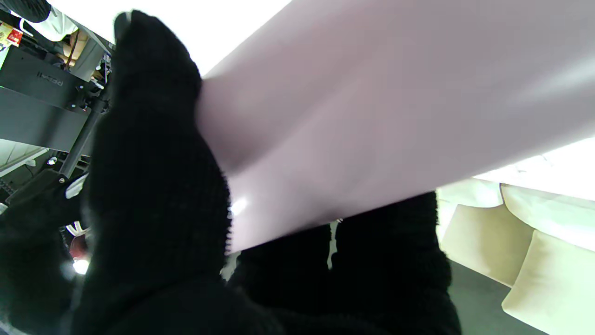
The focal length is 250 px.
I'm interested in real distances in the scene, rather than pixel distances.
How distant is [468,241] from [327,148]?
1.773ft

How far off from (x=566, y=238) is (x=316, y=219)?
1.726 feet

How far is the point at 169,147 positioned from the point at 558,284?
1.876 ft

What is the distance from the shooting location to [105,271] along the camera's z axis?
5.1cm

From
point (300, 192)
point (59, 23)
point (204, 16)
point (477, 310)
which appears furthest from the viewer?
point (59, 23)

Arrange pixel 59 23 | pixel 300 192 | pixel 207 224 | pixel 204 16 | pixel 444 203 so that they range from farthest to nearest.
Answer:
pixel 59 23 > pixel 444 203 > pixel 204 16 > pixel 300 192 > pixel 207 224

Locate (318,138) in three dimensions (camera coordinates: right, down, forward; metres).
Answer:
(0.007, -0.011, 0.071)

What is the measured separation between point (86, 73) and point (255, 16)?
153.3 cm

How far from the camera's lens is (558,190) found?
0.972 feet

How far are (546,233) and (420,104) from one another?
1.753ft

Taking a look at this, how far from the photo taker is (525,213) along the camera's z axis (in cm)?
43.4

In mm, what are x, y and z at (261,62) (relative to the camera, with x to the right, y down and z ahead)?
(-9, -33, 73)

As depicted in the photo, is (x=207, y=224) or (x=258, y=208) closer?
(x=207, y=224)

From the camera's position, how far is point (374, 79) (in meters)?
0.064

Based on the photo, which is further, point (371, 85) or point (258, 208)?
point (258, 208)

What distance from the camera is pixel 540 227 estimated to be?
417 millimetres

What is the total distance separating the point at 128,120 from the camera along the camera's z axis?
60 millimetres

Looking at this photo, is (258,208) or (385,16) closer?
(385,16)

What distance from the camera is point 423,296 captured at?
88 millimetres

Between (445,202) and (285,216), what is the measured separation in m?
0.553

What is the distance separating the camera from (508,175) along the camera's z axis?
0.324 metres

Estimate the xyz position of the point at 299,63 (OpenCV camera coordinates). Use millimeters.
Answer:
(2, -31, 69)

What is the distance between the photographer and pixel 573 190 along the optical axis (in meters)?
0.280
